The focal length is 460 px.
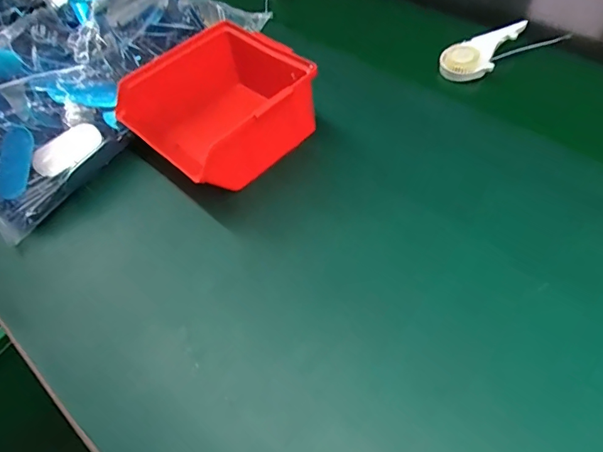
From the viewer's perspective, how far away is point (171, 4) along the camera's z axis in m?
0.456

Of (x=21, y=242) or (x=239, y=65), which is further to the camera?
(x=239, y=65)

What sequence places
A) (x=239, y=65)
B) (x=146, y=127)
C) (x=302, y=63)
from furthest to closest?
1. (x=239, y=65)
2. (x=146, y=127)
3. (x=302, y=63)

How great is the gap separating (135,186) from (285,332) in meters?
0.179

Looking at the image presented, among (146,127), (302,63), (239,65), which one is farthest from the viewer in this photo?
(239,65)

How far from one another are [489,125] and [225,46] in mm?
250

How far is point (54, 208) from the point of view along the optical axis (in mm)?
389

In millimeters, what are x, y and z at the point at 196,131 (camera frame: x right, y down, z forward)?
(-102, -92, 446)

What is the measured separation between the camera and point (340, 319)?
0.368 m

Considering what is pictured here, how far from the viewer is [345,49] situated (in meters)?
0.584

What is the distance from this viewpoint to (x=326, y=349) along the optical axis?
1.217 ft

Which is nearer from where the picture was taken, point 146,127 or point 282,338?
point 282,338

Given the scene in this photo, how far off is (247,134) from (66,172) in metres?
0.161

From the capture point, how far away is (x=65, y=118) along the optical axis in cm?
38.0

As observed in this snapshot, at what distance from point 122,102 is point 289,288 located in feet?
0.679

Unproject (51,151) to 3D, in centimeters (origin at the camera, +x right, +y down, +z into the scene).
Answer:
(-20.4, -6.1, 37.5)

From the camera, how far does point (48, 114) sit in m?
0.381

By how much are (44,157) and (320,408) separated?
29.9 cm

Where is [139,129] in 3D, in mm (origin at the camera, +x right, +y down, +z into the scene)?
(-140, -83, 398)

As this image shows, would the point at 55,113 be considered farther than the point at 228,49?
No

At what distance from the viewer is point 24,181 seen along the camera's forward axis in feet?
1.220

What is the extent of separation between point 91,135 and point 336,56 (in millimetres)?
307

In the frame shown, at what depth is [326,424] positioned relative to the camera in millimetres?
377
